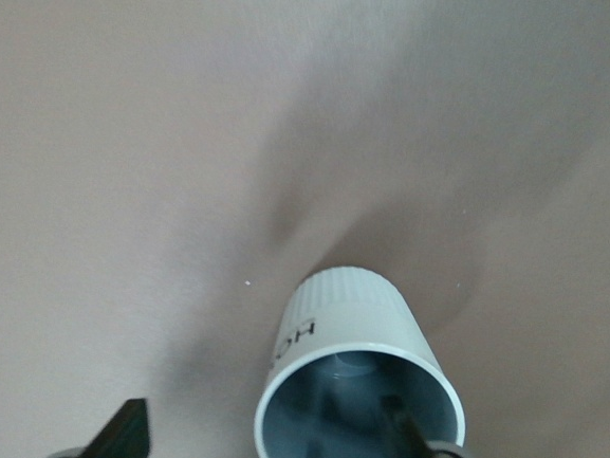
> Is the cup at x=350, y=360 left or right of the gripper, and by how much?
Right by 4.3 cm
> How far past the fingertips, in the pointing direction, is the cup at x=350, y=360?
About 6.8 cm
